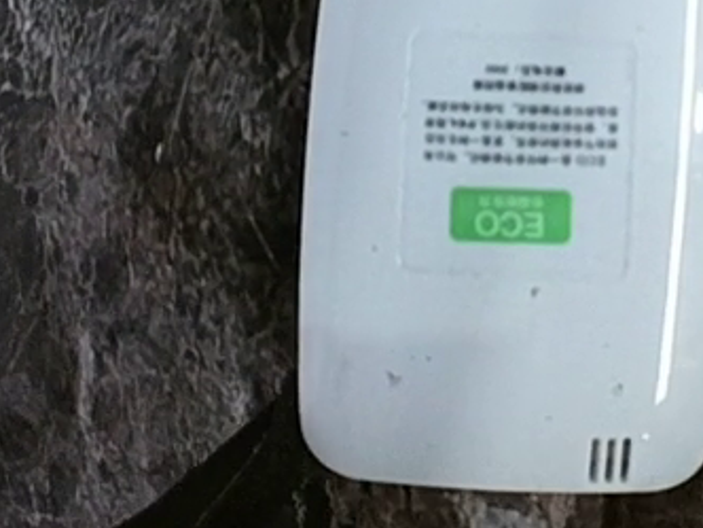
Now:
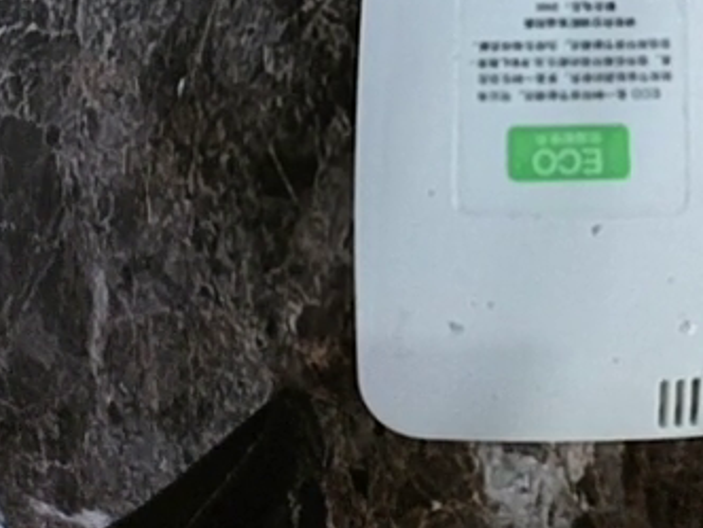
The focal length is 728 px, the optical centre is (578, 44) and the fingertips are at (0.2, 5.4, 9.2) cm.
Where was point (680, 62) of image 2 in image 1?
[627, 131]
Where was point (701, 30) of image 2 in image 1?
[650, 100]
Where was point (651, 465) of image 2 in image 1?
[631, 516]
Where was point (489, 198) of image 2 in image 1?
[431, 256]
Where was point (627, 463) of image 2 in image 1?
[608, 515]
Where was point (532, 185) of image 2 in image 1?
[473, 245]
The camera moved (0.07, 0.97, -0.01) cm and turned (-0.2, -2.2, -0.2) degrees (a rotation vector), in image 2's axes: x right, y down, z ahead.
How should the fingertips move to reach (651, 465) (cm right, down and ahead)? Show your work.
In image 1: (631, 516)
Lens distortion: too large to triangulate
Estimated depth ≈ 9.7 cm
Right of the camera ≈ 1.1 cm
Down from the camera ≈ 6.4 cm
From the fingertips = (right, down, depth) - fingertips = (1.1, 6.4, 9.7) - (0.2, 5.4, 9.2) = (0.9, 1.0, 0.5) cm
Is that point where the fingertips would close? maybe
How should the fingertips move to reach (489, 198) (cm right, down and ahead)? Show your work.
In image 1: (431, 256)
Lens distortion: too large to triangulate
Estimated depth ≈ 8.6 cm
Right of the camera = (x - centre x) × depth / focal length = (489 - 578) × 8.6 / 728 = -1.1 cm
Down from the camera = (y - centre y) × depth / focal length = (198 - 44) × 8.6 / 728 = 1.8 cm
From the fingertips = (right, down, depth) - fingertips = (-1.1, 1.8, 8.6) - (0.2, 5.4, 9.2) = (-1.3, -3.6, -0.6) cm
Is that point where the fingertips would close? no
